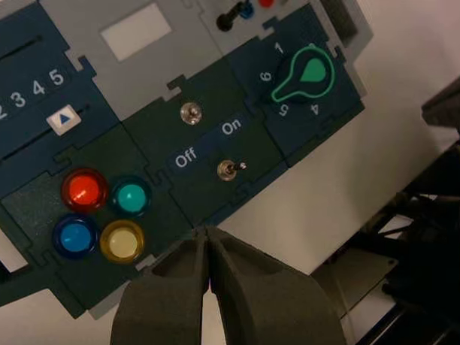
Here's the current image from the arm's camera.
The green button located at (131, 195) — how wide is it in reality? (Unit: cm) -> 2.1
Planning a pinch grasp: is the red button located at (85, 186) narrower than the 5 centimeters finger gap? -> yes
